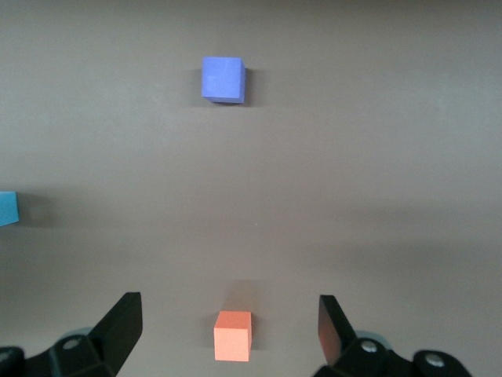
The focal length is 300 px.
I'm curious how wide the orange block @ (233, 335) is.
6.8 centimeters.

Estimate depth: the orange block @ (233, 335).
52.8 centimeters.

